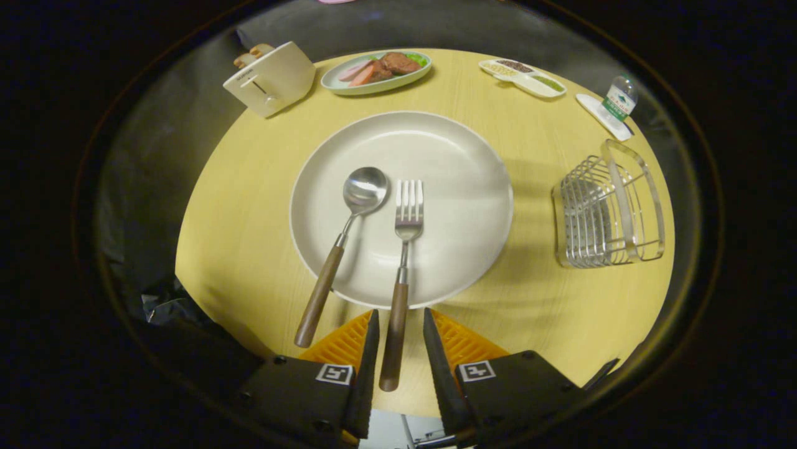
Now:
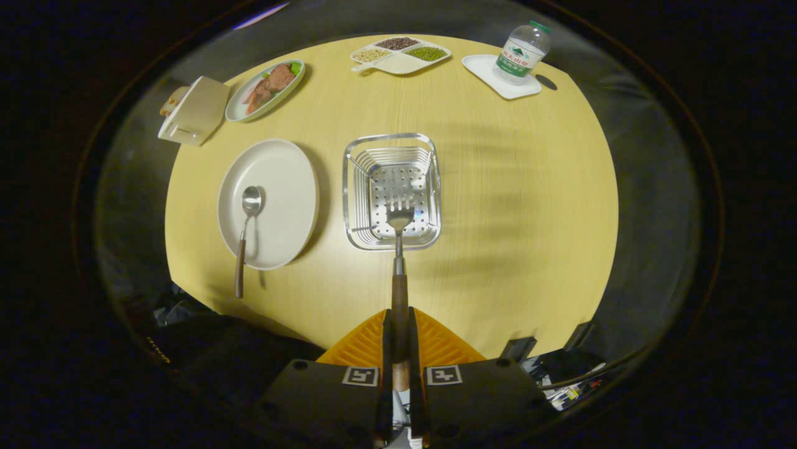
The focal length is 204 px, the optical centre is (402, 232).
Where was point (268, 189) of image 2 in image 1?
[395, 178]
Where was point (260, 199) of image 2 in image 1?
[385, 190]
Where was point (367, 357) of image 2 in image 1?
on the gripper
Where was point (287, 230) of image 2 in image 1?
[431, 242]
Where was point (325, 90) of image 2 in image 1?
[462, 89]
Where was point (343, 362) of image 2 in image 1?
on the gripper
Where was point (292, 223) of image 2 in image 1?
[443, 232]
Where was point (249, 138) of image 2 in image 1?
[354, 114]
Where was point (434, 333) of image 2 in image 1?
on the gripper
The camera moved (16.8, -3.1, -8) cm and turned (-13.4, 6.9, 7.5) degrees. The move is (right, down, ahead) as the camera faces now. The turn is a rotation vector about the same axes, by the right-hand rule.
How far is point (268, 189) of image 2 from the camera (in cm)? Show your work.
Same point in image 1: (395, 178)
Lens distortion: too large to triangulate
Estimated depth ≈ 26.0 cm
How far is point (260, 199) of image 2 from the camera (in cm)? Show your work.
Same point in image 1: (385, 190)
Lens distortion: too large to triangulate
Estimated depth ≈ 25.5 cm
